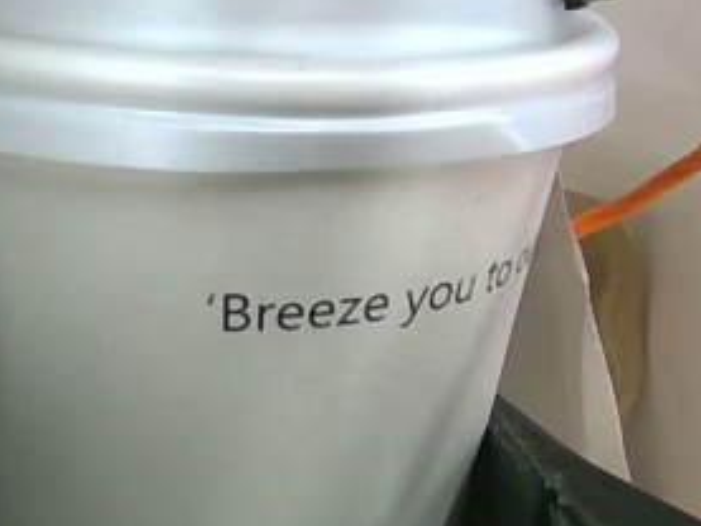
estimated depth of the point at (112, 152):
7.7 cm
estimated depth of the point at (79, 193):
8.2 cm
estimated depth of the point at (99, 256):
8.5 cm
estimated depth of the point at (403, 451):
10.5 cm
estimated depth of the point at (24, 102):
7.7 cm
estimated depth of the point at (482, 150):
8.5 cm
